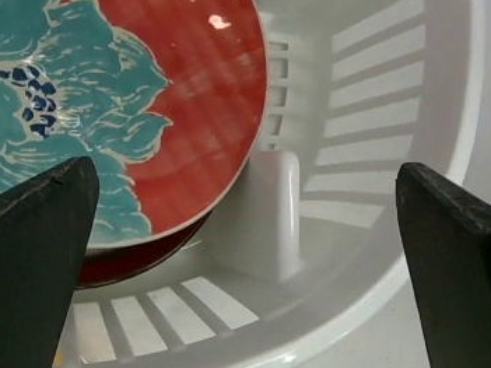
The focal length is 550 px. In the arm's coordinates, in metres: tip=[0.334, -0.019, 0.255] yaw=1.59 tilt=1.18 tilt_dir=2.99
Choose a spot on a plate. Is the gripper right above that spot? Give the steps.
Plate: pixel (55, 14)
Where the gripper would land: (149, 211)
Gap right in the picture: about -0.053 m
Gap up in the picture: about 0.100 m
Picture right, in the arm's axes = (cos(yaw), sin(yaw)) = (cos(1.59), sin(1.59)) = (-0.019, 1.000)
Picture up, in the arm's axes = (-sin(yaw), cos(yaw)) = (-1.000, -0.019)
Move = gap right * picture right + gap up * picture up = -0.053 * (-0.019, 1.000) + 0.100 * (-1.000, -0.019) = (-0.099, -0.055) m
Target = tip + move = (0.334, -0.019) + (-0.099, -0.055) = (0.235, -0.074) m
Distance to move = sqrt((-0.099)^2 + (-0.055)^2) = 0.113 m
Lined up (within 0.02 m)? 0.113 >= 0.02, so no
